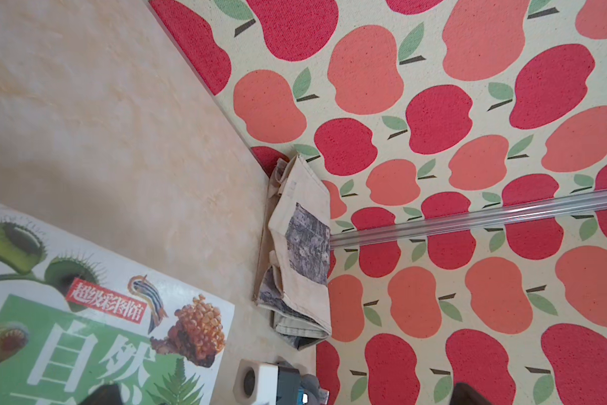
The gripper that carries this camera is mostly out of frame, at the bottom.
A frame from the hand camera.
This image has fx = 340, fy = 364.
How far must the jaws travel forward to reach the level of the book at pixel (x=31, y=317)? 67 mm.
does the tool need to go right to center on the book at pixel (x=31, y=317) Nope.
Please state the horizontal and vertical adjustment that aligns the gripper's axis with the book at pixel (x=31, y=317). Left by 130 mm, then down by 37 mm.
